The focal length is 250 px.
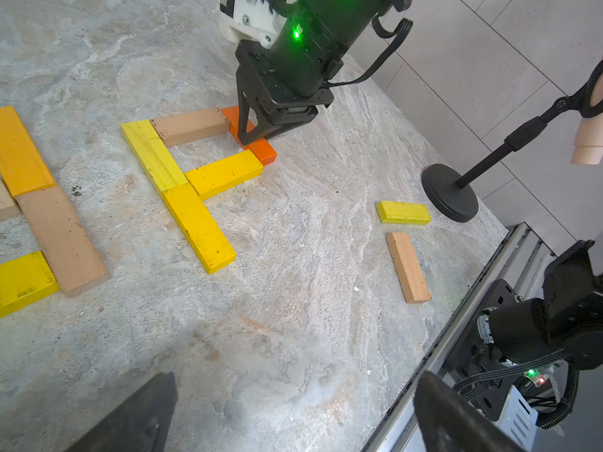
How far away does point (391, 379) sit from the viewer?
25.6 centimetres

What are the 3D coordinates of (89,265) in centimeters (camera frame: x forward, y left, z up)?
(19.2, 16.5, -2.9)

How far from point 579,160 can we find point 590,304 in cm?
20.0

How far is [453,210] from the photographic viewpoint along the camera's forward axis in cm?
43.6

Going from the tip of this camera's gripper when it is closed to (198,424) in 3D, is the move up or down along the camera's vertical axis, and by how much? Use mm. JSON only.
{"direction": "down", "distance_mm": 83}

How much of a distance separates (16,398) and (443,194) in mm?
541

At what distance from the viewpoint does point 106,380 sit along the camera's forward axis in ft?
0.564

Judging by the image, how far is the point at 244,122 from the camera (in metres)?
0.304

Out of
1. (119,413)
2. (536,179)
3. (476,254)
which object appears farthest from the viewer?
(536,179)

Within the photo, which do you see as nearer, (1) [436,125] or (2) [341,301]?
(2) [341,301]

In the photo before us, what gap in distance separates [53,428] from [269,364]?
0.146 m

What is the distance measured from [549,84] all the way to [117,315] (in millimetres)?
701

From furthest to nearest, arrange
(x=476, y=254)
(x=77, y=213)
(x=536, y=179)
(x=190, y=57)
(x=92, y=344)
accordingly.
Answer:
(x=536, y=179)
(x=476, y=254)
(x=190, y=57)
(x=77, y=213)
(x=92, y=344)

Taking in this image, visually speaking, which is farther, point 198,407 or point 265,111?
point 265,111

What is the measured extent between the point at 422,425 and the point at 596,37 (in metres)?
0.625

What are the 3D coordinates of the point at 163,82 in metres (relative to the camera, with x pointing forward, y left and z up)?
(0.336, 0.182, 0.177)

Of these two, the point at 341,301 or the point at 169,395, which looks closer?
the point at 169,395

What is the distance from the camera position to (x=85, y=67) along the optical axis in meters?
0.299

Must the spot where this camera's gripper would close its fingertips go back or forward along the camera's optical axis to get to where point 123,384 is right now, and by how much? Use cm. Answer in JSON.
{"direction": "forward", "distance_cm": 8.1}

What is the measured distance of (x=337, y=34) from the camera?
0.223 meters

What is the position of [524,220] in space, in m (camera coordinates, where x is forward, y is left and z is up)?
(0.549, -0.471, 0.010)

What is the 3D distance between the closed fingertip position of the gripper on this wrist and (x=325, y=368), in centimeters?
16.2

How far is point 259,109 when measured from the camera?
269 millimetres

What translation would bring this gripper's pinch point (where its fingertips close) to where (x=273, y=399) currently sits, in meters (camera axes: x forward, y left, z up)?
(0.114, 0.021, -0.082)

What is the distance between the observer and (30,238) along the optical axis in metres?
0.196

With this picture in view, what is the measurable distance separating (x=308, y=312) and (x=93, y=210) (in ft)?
0.722

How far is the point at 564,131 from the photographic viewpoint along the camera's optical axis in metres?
0.471
